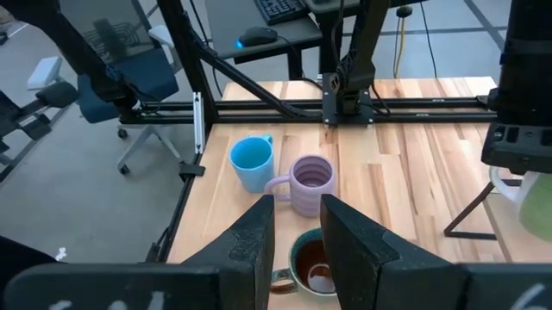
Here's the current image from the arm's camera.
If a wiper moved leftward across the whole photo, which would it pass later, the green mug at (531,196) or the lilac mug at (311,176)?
the lilac mug

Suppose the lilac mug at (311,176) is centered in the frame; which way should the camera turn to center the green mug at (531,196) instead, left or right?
right

